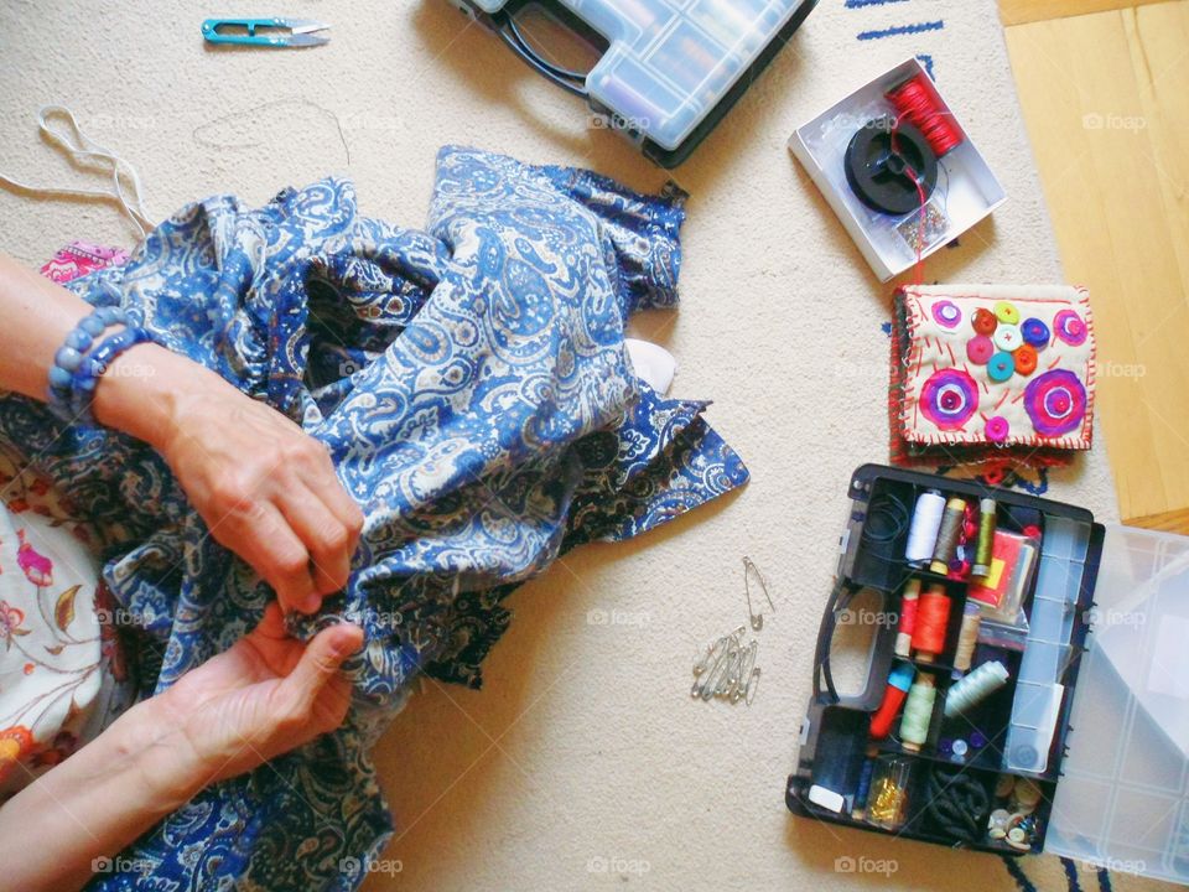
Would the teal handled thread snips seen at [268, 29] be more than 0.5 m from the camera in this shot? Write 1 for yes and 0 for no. 1
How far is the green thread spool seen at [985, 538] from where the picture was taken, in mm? 1023 mm.
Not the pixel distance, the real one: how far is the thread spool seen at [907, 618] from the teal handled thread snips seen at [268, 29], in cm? 72.0 cm.
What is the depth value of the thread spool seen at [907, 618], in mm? 1027 mm.
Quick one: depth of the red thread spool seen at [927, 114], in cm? 108.1 cm.
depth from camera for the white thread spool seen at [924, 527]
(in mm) 1025 mm.
